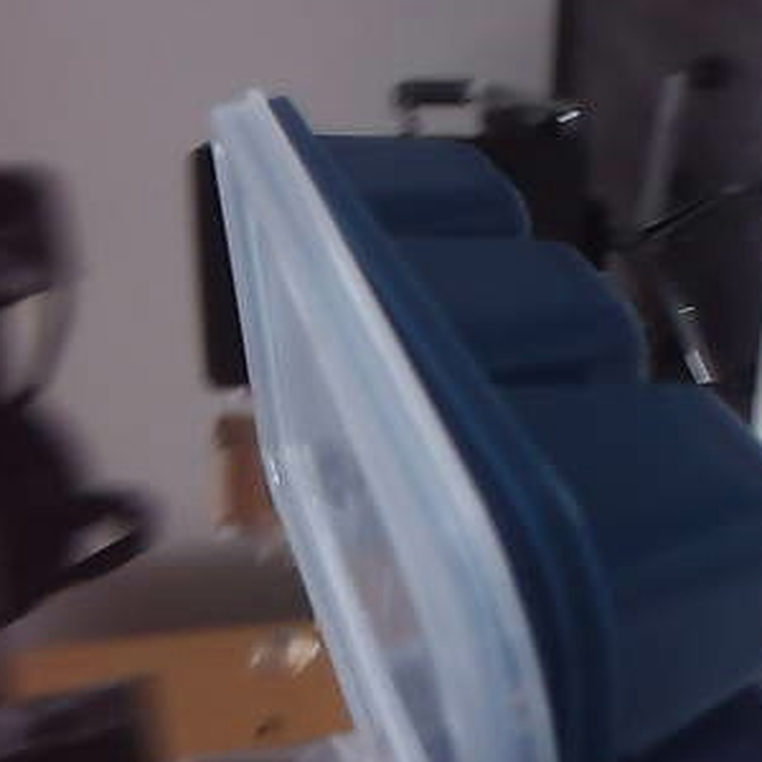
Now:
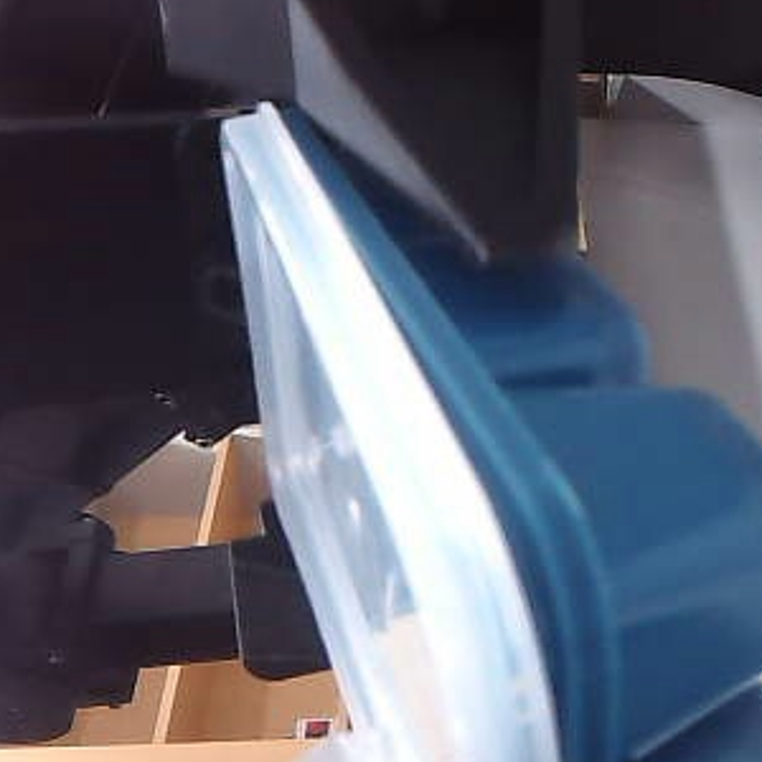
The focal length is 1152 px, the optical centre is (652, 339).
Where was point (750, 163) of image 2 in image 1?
hidden
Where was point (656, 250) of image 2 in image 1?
hidden
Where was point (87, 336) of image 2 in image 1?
moved
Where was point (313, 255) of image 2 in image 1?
moved
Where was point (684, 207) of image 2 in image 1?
hidden
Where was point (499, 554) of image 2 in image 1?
moved
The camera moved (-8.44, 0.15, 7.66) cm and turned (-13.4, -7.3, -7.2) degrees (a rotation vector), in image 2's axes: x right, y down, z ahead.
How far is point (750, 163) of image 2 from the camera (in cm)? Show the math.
In image 1: hidden, so can't triangulate
Estimated depth ≈ 250.1 cm
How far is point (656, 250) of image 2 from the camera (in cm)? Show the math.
In image 1: hidden, so can't triangulate
Estimated depth ≈ 226.5 cm
